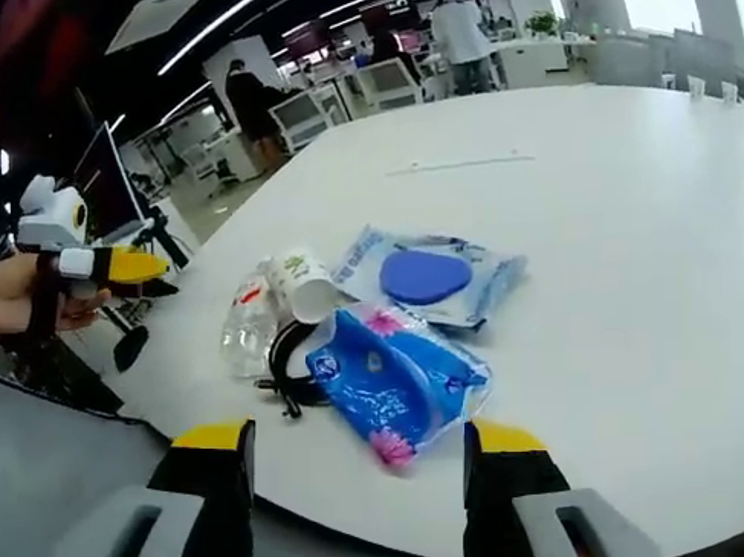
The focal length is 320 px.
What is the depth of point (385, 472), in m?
0.213
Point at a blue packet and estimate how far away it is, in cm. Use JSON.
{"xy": [396, 377], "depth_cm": 24.2}
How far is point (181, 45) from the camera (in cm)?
331.3
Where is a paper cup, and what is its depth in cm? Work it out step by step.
Pixel: (301, 281)
Opposite edges: (279, 299), (328, 272)
Size in pixels = sqrt((328 - 279)^2 + (299 - 272)^2) = 56 px
True size: about 5.8 cm
Distance = focal length * true size / size in pixels = 320 * 5.8 / 56 = 33.1 cm
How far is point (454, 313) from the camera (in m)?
0.290
